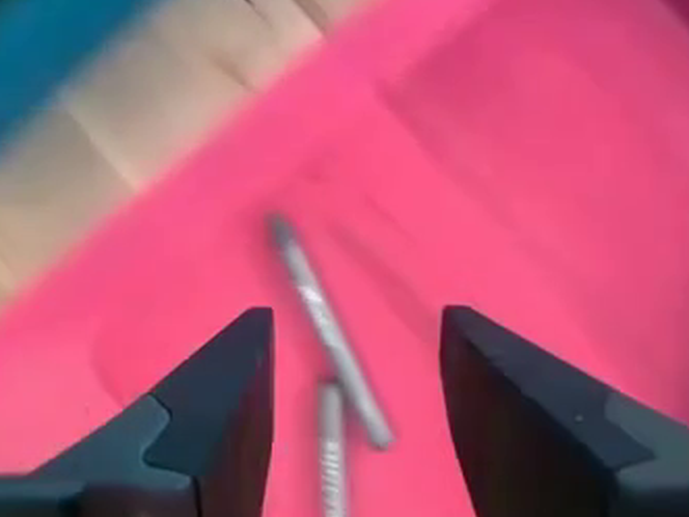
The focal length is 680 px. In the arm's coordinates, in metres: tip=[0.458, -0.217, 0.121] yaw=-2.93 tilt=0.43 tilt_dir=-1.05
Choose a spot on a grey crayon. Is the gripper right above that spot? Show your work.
Grey crayon: at (326, 324)
Spot straight below the gripper: (384, 290)
Offset right in the picture ~ -0.020 m
Offset up in the picture ~ -0.011 m
Picture right, in the arm's axes = (cos(yaw), sin(yaw)) = (cos(-2.93), sin(-2.93)) = (-0.978, -0.210)
Picture up, in the arm's axes = (-sin(yaw), cos(yaw)) = (0.210, -0.978)
Move = offset right * picture right + offset up * picture up = -0.020 * (-0.978, -0.210) + (-0.011) * (0.210, -0.978) = (0.017, 0.015) m
Target = tip + move = (0.458, -0.217) + (0.017, 0.015) = (0.475, -0.202) m
Length of the move = sqrt(0.017**2 + 0.015**2) = 0.023 m
Lined up (within 0.02 m)? 0.023 >= 0.02, so no
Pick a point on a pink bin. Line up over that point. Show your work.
Pink bin: at (650, 48)
Spot straight below the gripper: (384, 290)
Offset right in the picture ~ 0.089 m
Offset up in the picture ~ 0.081 m
Picture right, in the arm's axes = (cos(yaw), sin(yaw)) = (cos(-2.93), sin(-2.93)) = (-0.978, -0.210)
Picture up, in the arm's axes = (-sin(yaw), cos(yaw)) = (0.210, -0.978)
Move = offset right * picture right + offset up * picture up = 0.089 * (-0.978, -0.210) + 0.081 * (0.210, -0.978) = (-0.070, -0.098) m
Target = tip + move = (0.458, -0.217) + (-0.070, -0.098) = (0.388, -0.315) m
Length of the move = sqrt((-0.070)**2 + (-0.098)**2) = 0.120 m
Already lined up (within 0.02 m)? 0.120 >= 0.02, so no
